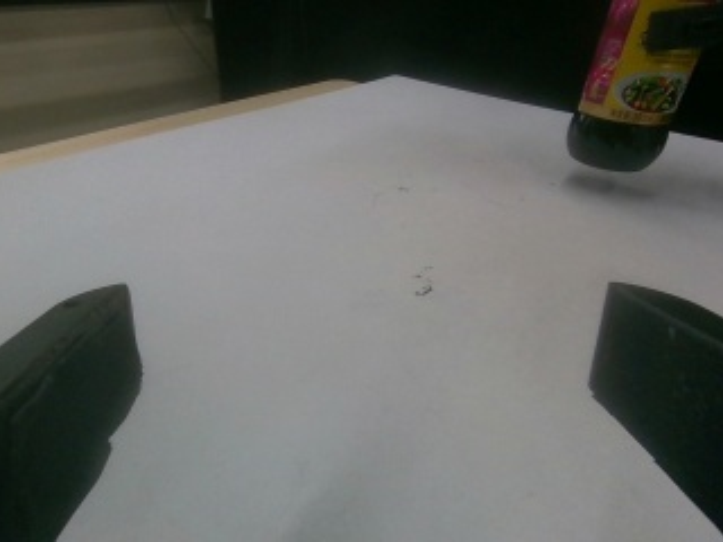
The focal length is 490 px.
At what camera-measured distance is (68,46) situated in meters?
1.334

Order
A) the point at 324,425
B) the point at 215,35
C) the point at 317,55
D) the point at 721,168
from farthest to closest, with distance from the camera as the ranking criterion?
1. the point at 215,35
2. the point at 317,55
3. the point at 721,168
4. the point at 324,425

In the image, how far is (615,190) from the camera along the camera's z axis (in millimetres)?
409

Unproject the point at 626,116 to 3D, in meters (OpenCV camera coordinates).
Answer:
(0.180, -0.106, 0.350)

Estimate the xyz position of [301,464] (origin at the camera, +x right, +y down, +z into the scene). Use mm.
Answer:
(-21, 68, 170)

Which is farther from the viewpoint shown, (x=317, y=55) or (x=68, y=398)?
(x=317, y=55)

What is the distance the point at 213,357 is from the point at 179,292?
0.053m

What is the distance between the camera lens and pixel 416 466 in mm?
175

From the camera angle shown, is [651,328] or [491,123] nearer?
[651,328]

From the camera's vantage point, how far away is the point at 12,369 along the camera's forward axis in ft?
0.192

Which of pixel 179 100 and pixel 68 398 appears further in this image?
pixel 179 100

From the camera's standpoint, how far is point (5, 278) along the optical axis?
23.8 centimetres

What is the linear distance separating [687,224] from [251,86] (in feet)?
4.426

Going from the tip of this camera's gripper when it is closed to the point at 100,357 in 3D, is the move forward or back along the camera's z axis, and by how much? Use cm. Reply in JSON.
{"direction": "back", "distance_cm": 4.1}

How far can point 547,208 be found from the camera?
368 millimetres

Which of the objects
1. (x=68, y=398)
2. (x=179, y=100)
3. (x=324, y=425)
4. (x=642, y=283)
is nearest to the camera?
(x=68, y=398)

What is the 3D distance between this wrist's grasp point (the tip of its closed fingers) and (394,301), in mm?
143

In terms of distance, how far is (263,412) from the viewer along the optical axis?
0.187 meters

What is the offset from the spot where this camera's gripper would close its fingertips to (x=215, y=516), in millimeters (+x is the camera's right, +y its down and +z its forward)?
(-45, 70, 37)

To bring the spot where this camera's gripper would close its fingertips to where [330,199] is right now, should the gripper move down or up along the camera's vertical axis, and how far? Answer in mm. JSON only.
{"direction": "up", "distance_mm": 58}

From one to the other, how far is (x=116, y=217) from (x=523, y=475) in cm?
26.9

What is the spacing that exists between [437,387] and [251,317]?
9.2 centimetres

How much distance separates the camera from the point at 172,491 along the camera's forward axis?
0.510ft

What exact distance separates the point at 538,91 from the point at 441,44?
21.3 cm

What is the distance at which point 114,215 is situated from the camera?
30.3 centimetres

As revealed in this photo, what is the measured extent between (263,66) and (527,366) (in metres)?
1.372

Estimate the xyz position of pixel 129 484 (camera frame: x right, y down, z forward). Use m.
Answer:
(-0.077, 0.071, 0.155)
